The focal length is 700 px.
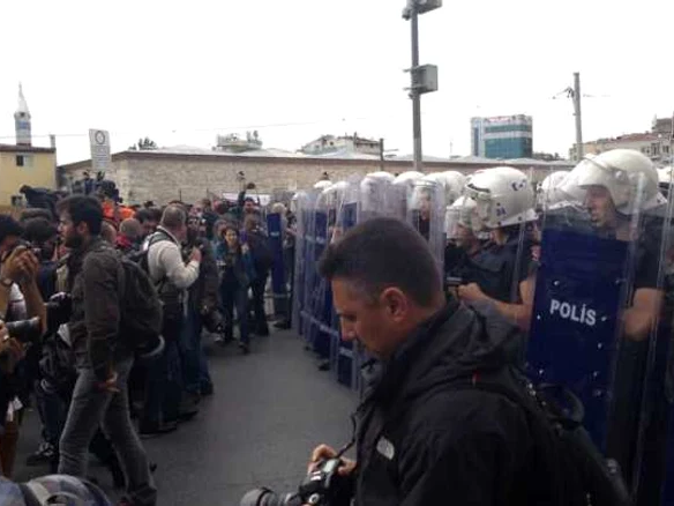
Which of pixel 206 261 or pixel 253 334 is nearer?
pixel 206 261

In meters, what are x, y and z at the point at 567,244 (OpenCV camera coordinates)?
(1.10, -0.04, 3.31)

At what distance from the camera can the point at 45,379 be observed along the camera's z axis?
15.4 ft

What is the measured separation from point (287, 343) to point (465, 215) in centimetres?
539

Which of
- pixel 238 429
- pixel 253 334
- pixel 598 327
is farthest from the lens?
pixel 253 334

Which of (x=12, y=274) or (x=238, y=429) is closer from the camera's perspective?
(x=12, y=274)

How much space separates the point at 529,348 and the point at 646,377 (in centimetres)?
63

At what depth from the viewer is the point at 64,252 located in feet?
19.7

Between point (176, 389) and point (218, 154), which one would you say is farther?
point (218, 154)

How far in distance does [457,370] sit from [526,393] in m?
0.17

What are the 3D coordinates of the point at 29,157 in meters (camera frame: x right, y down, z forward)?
(-19.04, -5.90, 43.48)

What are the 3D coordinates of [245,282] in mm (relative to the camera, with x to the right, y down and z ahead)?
(-1220, 391, 9290)

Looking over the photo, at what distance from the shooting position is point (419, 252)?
61.2 inches

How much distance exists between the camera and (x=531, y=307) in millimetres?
3527

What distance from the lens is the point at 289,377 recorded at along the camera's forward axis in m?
7.89

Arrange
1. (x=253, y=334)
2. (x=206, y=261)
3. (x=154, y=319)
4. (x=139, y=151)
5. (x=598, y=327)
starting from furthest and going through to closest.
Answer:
(x=139, y=151), (x=253, y=334), (x=206, y=261), (x=154, y=319), (x=598, y=327)

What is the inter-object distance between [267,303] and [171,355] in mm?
7289

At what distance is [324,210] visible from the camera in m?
8.13

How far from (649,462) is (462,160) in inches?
1744

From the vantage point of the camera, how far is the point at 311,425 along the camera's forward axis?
6220mm

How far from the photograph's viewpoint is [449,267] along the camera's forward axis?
578 cm

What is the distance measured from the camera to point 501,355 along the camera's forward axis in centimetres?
136

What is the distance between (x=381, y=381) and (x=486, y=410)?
0.81 feet
